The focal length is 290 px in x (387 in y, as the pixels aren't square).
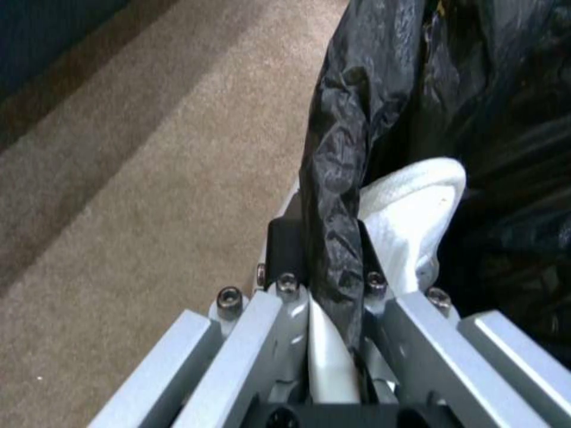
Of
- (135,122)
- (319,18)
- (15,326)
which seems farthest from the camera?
(319,18)

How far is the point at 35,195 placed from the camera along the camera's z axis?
382 mm

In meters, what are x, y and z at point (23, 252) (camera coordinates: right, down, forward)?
(-0.326, 0.038, 0.359)

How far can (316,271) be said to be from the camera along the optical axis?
0.336 feet

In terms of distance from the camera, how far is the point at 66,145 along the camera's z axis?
0.41m

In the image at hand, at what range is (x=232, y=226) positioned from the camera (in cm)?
43.1

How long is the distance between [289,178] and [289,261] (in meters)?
0.37

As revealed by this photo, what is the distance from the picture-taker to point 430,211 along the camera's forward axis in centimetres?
14.5

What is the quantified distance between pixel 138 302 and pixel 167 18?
1.255 feet

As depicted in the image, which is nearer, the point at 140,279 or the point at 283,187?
the point at 140,279

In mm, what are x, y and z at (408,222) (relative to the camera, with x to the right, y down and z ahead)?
(62, 3, 145)

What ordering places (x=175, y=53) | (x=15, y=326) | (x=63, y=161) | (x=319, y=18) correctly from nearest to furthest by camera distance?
(x=15, y=326)
(x=63, y=161)
(x=175, y=53)
(x=319, y=18)

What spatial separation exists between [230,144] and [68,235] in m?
0.24

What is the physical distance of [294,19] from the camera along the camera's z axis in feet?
2.00

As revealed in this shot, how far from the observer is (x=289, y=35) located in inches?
23.20

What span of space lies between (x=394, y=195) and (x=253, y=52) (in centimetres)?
47.3

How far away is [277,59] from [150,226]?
33.2cm

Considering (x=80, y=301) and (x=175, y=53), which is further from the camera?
(x=175, y=53)

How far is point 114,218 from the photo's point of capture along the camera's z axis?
1.299 ft

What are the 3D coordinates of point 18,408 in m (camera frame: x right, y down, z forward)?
(-0.288, 0.159, 0.313)

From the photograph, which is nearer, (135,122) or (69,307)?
(69,307)

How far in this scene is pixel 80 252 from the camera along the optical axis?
374mm

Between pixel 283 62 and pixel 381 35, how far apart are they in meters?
0.47
